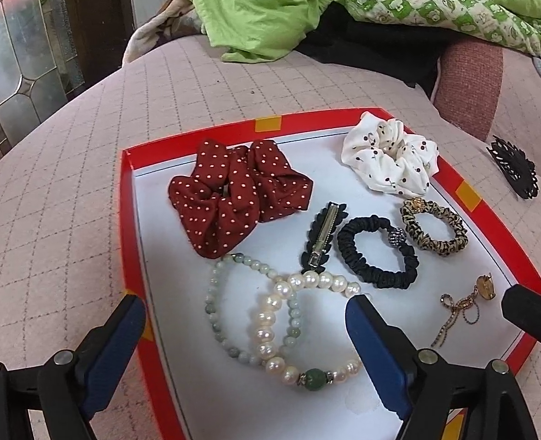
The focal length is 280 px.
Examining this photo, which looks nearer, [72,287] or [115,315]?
[115,315]

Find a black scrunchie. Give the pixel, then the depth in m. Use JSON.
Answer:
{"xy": [376, 251], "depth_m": 0.182}

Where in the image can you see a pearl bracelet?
[271, 327]

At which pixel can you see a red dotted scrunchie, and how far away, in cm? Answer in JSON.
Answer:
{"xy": [234, 198], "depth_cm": 15.7}

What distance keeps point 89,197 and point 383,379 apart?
240 mm

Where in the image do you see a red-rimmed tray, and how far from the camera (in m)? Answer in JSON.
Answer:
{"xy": [128, 235], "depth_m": 0.157}

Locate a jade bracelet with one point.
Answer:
(220,318)

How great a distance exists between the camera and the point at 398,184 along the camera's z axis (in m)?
0.212

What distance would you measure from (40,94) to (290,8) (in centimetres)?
65.6

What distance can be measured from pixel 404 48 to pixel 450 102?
0.121 m

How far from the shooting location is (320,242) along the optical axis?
175mm

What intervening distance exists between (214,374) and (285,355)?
0.038 metres

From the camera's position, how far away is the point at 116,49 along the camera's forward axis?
67.2cm

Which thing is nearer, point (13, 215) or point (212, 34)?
point (13, 215)

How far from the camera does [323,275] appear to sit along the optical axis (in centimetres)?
16.1

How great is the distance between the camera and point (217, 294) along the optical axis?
15.6 centimetres

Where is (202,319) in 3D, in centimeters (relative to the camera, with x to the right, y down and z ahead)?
(-3.7, 5.5, 14.5)

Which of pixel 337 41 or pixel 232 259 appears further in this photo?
pixel 337 41

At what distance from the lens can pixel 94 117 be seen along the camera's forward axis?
288 mm

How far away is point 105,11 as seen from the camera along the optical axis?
0.559 metres

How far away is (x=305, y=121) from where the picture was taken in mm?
254

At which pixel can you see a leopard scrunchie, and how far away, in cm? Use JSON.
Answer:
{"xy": [435, 226], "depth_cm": 20.3}

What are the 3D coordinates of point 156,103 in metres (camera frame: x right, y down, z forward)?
(-0.137, -0.145, 0.307)
